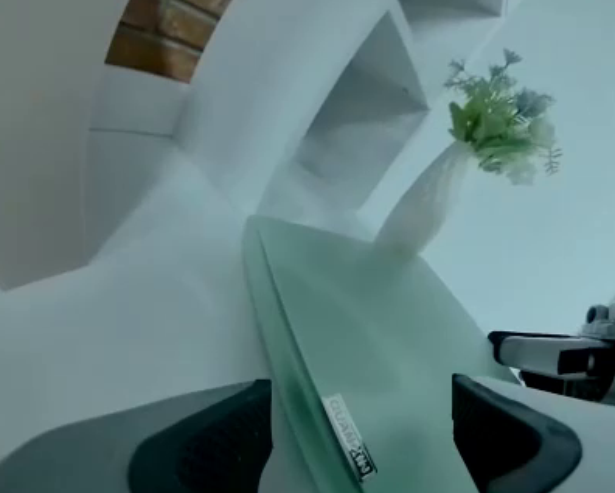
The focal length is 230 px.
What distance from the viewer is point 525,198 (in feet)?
1.43

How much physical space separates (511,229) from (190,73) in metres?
0.77

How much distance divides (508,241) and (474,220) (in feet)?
0.36

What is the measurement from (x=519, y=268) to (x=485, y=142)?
17.62 inches

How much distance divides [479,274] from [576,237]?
289mm

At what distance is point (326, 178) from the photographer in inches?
19.04

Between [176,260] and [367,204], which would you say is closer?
[176,260]

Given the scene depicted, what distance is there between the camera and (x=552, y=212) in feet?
1.30

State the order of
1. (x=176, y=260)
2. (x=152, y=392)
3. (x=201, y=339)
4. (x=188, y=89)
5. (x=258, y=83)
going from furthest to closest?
(x=188, y=89) → (x=258, y=83) → (x=176, y=260) → (x=201, y=339) → (x=152, y=392)

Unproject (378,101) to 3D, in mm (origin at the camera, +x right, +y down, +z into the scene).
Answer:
(123, -279, 400)

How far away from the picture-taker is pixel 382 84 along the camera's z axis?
38.5 centimetres

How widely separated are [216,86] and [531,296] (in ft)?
2.59

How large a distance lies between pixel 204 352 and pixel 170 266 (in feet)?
0.23

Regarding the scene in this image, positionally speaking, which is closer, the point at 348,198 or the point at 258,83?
the point at 258,83

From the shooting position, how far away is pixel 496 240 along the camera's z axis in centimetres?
48.9

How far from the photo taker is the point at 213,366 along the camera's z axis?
0.13 m

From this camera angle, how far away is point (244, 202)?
253mm

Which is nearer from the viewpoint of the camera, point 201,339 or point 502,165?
point 201,339

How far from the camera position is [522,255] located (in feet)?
1.47

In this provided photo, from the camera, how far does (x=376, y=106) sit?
1.324 feet

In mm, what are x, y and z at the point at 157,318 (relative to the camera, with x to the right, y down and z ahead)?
(-92, 41, 133)

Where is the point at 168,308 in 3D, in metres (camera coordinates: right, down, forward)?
(-0.089, 0.037, 0.141)

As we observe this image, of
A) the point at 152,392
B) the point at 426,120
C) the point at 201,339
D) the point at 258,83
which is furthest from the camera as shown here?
the point at 426,120
